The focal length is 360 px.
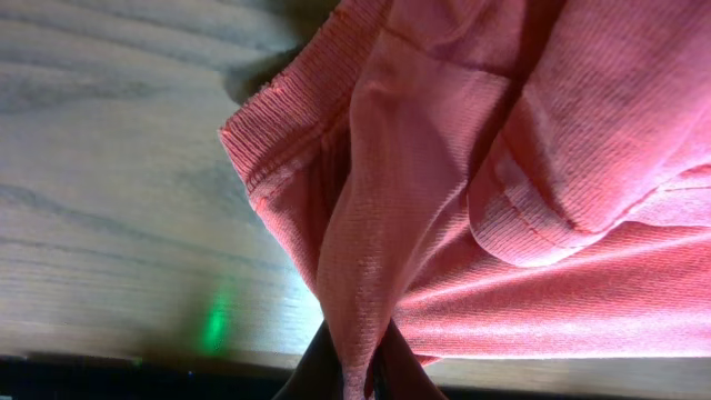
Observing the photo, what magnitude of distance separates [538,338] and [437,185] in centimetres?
8.4

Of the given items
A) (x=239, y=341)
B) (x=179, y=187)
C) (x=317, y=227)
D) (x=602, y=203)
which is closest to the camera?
(x=602, y=203)

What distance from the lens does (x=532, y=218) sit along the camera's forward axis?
77 mm

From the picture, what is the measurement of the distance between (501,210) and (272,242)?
86 millimetres

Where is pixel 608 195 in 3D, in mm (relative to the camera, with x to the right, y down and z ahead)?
(48, -1, 69)

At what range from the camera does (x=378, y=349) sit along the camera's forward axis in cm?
7.0

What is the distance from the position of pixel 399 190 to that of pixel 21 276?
17.5 centimetres

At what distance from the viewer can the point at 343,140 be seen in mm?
89

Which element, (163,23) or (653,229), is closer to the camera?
(163,23)

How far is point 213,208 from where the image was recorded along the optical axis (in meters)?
0.123

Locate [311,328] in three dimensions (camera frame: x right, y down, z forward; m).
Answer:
(-0.024, 0.065, 0.184)

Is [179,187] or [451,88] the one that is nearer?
[451,88]

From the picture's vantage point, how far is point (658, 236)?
0.106 m

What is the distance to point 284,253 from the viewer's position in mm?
140

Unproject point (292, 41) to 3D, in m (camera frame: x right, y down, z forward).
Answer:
(-0.015, -0.037, 0.083)

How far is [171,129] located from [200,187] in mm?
22

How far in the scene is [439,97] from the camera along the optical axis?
0.080 meters

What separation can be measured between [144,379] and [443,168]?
0.257m

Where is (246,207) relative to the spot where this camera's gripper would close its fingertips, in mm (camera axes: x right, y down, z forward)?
(-37, -32, 27)

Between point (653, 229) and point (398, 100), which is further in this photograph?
point (653, 229)

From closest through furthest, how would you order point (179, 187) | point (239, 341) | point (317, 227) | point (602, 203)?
1. point (602, 203)
2. point (317, 227)
3. point (179, 187)
4. point (239, 341)

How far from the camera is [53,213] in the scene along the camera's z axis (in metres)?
0.126

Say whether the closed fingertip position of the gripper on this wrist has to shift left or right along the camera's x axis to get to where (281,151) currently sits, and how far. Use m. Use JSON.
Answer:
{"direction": "left", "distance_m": 0.018}

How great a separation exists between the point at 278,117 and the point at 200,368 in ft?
0.668

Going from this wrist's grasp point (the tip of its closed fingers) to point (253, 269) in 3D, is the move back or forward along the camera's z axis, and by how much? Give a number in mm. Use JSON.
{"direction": "forward", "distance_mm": 53}

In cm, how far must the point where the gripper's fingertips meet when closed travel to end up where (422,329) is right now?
4.1

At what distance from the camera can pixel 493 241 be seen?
85mm
